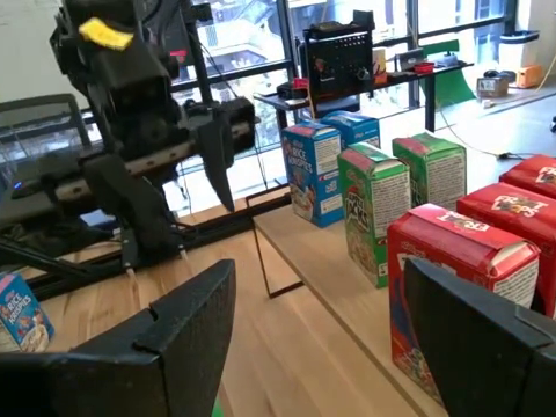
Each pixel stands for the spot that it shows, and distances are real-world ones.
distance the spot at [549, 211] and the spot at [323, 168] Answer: Estimated: 27.1 centimeters.
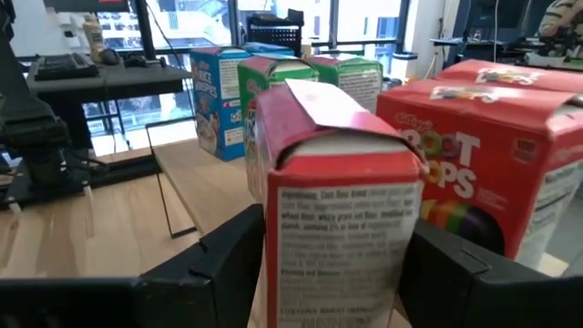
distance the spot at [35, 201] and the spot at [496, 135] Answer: Estimated: 69.3 centimeters.
